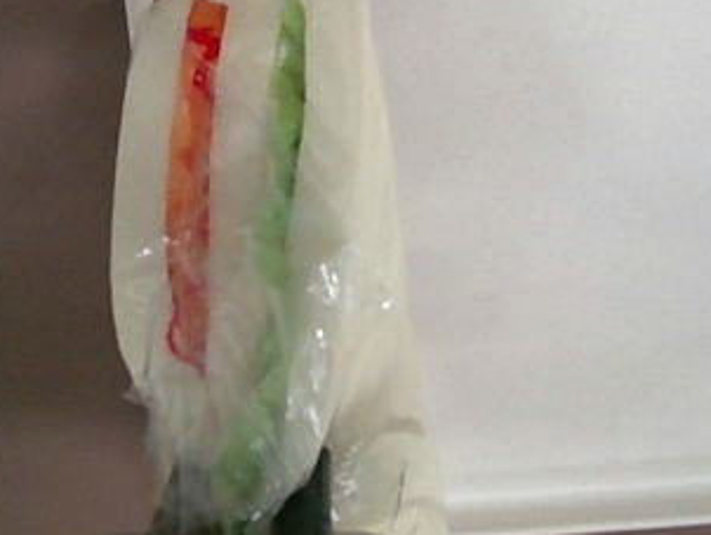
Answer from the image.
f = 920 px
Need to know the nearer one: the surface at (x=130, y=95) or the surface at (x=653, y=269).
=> surface at (x=130, y=95)
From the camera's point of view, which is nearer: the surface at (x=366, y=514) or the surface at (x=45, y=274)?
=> surface at (x=366, y=514)
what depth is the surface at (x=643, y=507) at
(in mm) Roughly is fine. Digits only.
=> 320
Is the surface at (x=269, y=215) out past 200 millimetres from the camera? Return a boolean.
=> false
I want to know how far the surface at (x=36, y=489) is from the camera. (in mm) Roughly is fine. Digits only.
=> 311
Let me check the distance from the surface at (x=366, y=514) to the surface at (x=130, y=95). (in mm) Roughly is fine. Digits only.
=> 84
